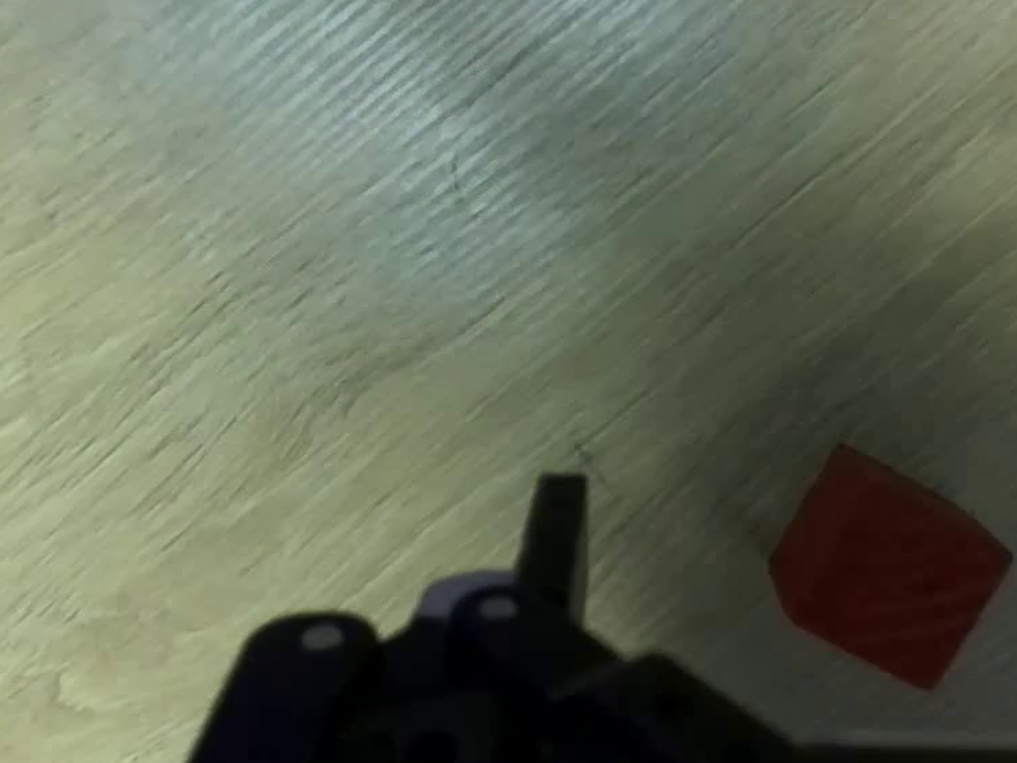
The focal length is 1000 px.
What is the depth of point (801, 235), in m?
0.254
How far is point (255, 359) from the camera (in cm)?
25.7
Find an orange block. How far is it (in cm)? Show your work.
Pixel: (891, 564)
Edge pixels: (793, 517), (977, 622)
Apparent size = √((977 - 793)² + (622 - 517)²) = 212 px
Physical size ≈ 5.2 cm
Depth = focal length · physical size / apparent size = 1000 · 5.2 / 212 = 24.5 cm
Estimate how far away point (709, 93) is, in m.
0.247
